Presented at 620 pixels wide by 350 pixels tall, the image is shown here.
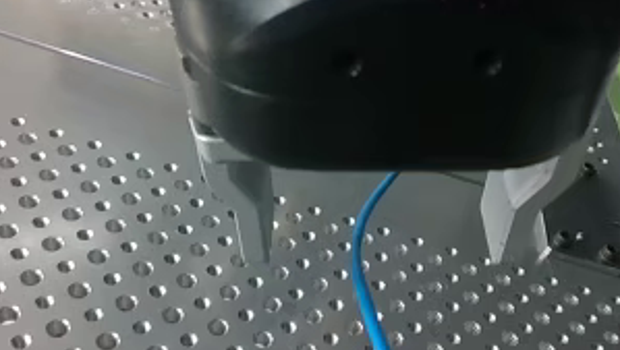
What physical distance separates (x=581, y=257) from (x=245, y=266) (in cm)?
19.9

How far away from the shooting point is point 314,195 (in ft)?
1.15

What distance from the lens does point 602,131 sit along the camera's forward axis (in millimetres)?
489

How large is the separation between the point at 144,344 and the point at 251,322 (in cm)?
4.7

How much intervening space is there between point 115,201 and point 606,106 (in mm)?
407

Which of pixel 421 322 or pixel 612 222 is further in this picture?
pixel 612 222

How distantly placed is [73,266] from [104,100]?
12.0 centimetres

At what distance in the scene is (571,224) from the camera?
0.38 metres

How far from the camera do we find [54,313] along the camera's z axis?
257mm

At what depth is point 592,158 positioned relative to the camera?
45.6cm

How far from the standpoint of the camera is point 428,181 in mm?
386

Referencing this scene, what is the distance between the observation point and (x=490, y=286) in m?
0.33

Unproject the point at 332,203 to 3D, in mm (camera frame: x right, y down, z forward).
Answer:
(13, 16, 348)

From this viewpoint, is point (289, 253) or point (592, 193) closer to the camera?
point (289, 253)

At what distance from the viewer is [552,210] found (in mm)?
388

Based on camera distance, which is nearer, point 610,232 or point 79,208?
point 79,208

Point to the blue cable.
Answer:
(357, 259)

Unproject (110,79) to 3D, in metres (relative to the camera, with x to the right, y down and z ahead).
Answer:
(-0.116, -0.056, 0.380)
